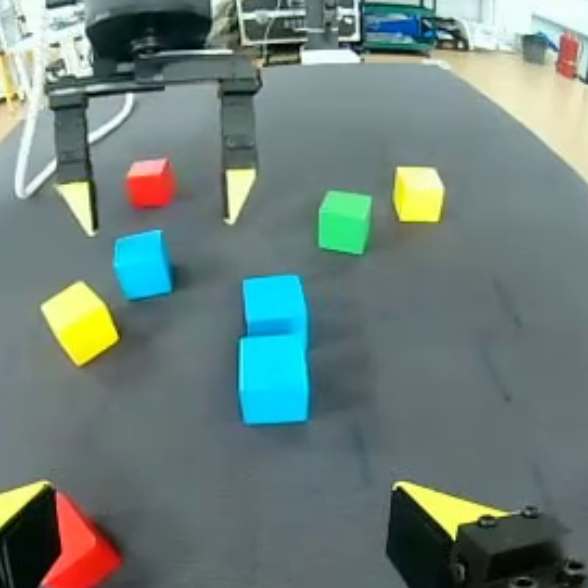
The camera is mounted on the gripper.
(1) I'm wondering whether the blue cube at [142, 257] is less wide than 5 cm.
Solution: yes
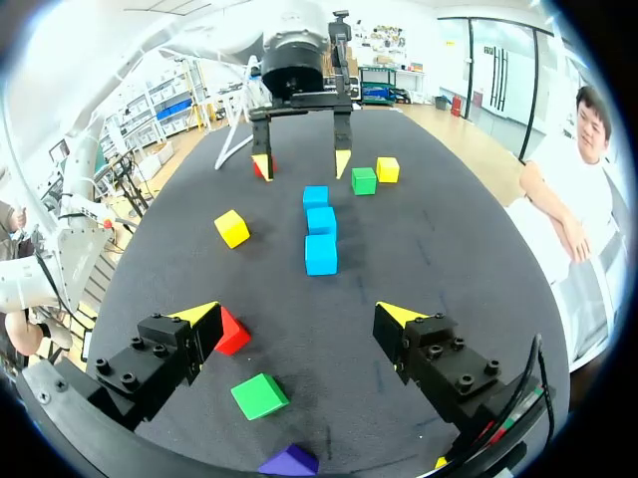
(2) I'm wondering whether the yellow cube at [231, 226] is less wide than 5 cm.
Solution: yes
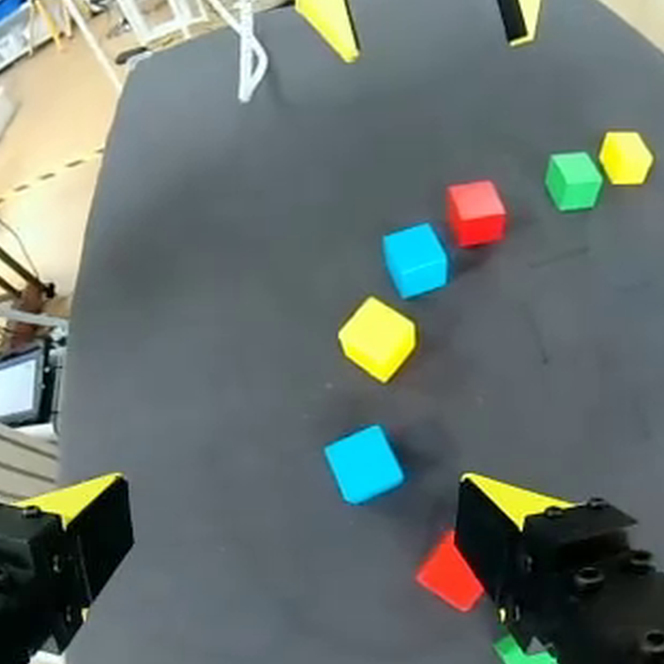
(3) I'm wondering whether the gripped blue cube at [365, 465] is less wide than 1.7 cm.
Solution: no
